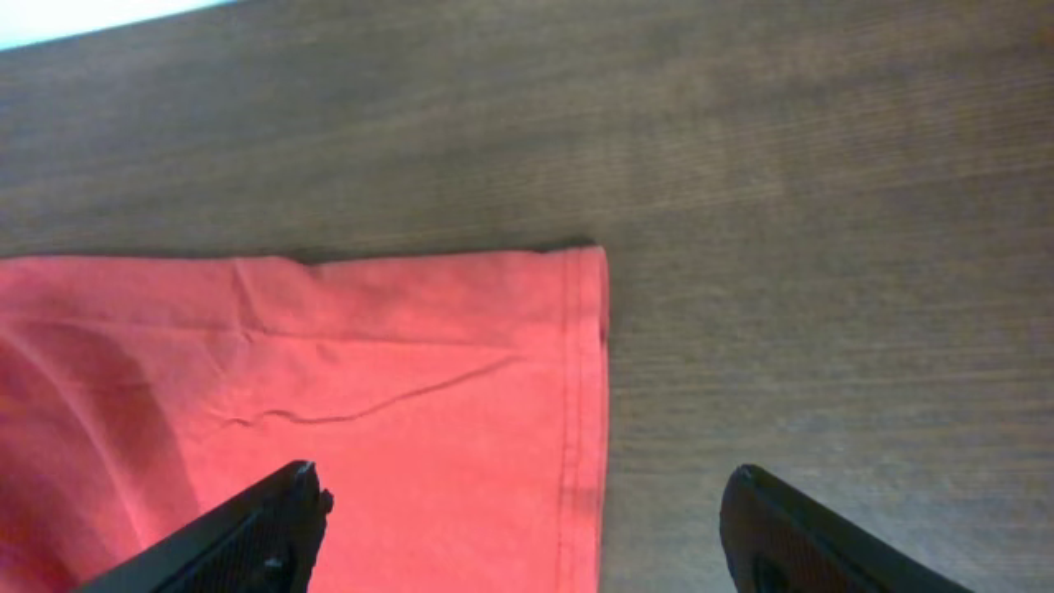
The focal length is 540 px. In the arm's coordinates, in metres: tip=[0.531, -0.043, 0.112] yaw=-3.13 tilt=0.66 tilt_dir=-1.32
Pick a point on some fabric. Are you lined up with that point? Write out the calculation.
Fabric: pixel (407, 371)
Spot straight below the gripper: (577, 446)
Offset right in the image ≈ -0.073 m
Offset up in the image ≈ 0.029 m
Image right, in the arm's axes = (cos(yaw), sin(yaw)) = (cos(-3.13), sin(-3.13)) = (-1.000, -0.012)
Image up, in the arm's axes = (-sin(yaw), cos(yaw)) = (0.012, -1.000)
Move = offset right × image right + offset up × image up = -0.073 × (-1.000, -0.012) + 0.029 × (0.012, -1.000) = (0.073, -0.028) m
Target = tip + move = (0.531, -0.043) + (0.073, -0.028) = (0.604, -0.071) m
Distance to move = √(0.073² + (-0.028)²) = 0.078 m
Lined up (within 0.02 m)? 0.078 ≥ 0.02, so no
